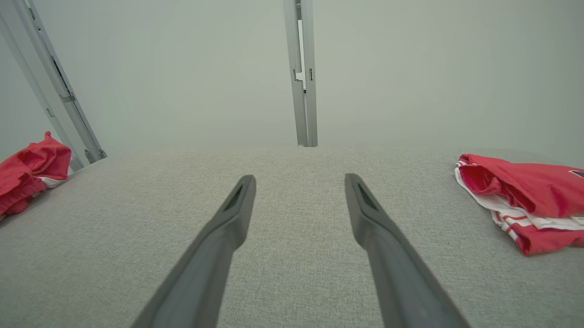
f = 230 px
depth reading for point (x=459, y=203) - 29 centimetres.
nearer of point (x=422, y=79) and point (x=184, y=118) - Point (x=422, y=79).
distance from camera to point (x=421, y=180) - 34 centimetres.
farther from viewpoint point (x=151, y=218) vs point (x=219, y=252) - Point (x=151, y=218).
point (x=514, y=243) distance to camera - 23 centimetres.
